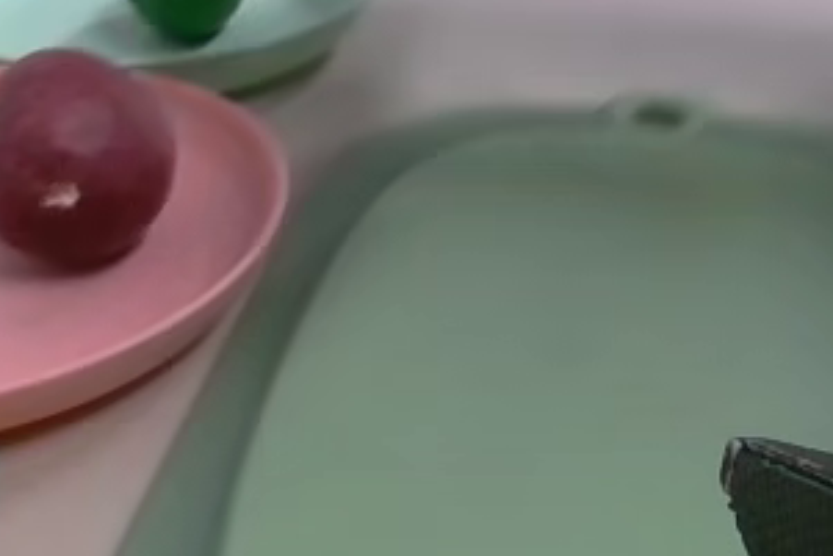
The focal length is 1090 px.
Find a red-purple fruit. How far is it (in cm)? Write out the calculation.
Location: (73, 136)
Endpoints: (25, 249), (115, 68)
Size in the image = √((115 − 25)² + (249 − 68)²) = 202 px
True size ≈ 5.8 cm
Distance = focal length × true size ÷ size in the image = 1090 × 5.8 ÷ 202 = 31.3 cm
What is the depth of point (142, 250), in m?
0.330
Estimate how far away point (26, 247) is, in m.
0.312
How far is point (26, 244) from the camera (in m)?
0.310
